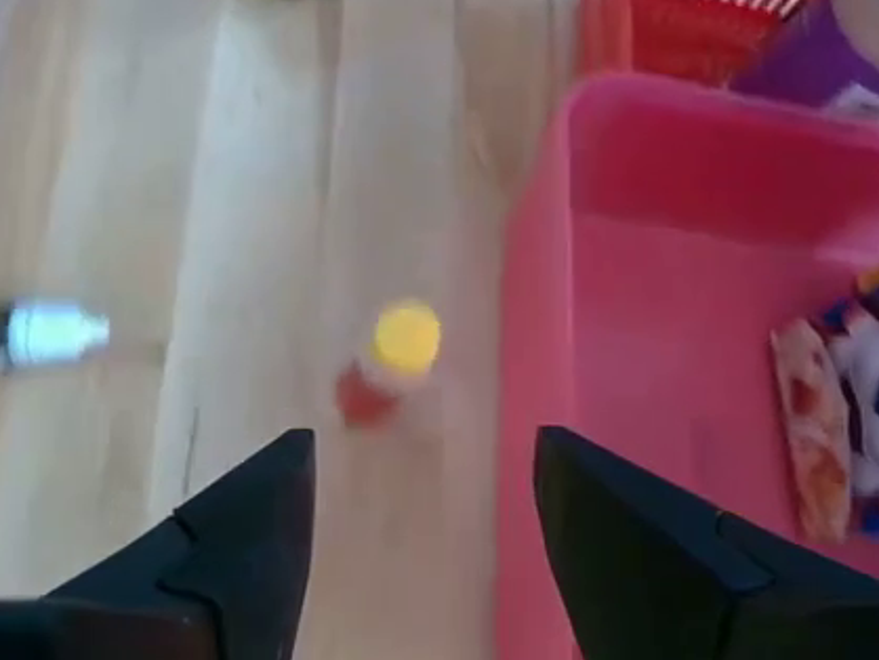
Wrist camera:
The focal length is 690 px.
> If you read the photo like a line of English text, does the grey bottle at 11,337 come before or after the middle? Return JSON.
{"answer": "before"}
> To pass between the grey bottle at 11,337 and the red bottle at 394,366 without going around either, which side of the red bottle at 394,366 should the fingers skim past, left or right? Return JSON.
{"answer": "left"}
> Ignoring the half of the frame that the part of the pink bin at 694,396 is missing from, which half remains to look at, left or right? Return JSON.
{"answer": "right"}
